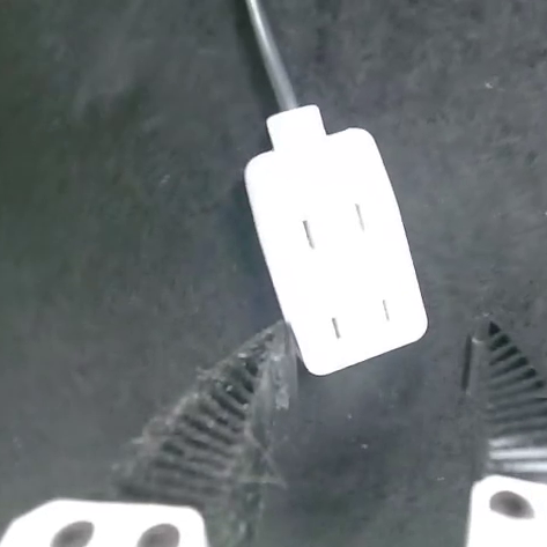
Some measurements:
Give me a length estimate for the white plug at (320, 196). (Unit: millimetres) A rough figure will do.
About 60 millimetres.

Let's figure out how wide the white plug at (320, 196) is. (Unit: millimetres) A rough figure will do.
About 32 millimetres.

